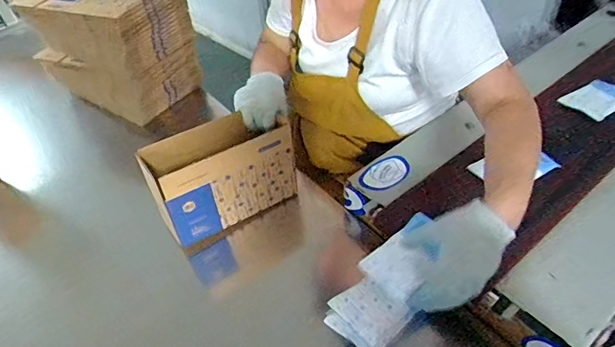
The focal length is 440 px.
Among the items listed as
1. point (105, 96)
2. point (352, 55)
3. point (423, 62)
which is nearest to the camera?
point (423, 62)

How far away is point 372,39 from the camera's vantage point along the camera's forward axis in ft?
2.43

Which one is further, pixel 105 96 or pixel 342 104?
pixel 105 96

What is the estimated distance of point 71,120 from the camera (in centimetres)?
113.7

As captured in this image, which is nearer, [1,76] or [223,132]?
[223,132]

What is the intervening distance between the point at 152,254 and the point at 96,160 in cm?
24.7

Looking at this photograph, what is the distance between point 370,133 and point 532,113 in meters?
0.36

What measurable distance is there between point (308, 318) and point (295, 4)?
649 mm

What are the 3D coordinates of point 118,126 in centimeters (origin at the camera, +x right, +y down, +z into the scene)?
(-46.5, -11.5, 108.7)

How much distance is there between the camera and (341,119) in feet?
2.97

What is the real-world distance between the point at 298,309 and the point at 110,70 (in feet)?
2.25

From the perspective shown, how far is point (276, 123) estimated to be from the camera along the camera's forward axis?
796mm

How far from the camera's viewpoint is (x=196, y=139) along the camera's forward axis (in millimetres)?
778

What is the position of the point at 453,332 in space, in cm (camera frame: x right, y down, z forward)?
(23.2, 25.3, 70.4)

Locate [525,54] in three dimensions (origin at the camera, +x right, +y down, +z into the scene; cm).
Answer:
(72.9, -39.6, 147.9)

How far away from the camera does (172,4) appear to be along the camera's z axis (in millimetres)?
1005

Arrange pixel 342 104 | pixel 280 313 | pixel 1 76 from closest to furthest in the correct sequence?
pixel 342 104 < pixel 280 313 < pixel 1 76

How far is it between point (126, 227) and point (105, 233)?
0.05 meters

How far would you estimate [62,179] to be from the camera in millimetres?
946

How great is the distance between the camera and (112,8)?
0.93 metres

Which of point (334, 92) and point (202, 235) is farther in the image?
point (334, 92)

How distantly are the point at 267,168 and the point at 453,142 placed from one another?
0.43m

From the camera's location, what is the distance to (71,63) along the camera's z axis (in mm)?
1081
